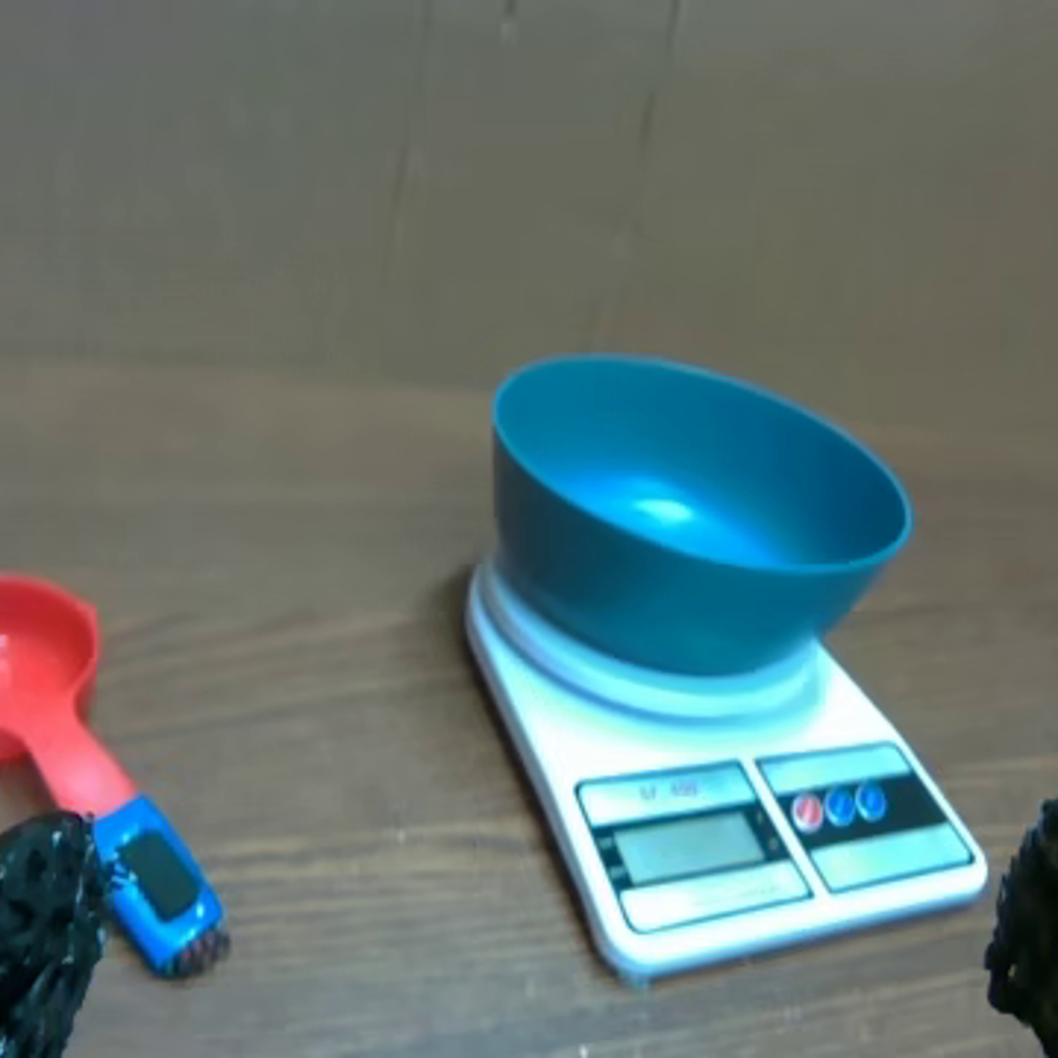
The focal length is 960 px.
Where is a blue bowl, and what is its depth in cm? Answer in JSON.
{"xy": [700, 515], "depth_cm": 45.0}
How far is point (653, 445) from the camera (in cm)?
44.8
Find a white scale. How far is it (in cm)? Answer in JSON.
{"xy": [759, 833], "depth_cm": 32.3}
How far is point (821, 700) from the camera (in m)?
0.386
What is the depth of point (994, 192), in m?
0.702
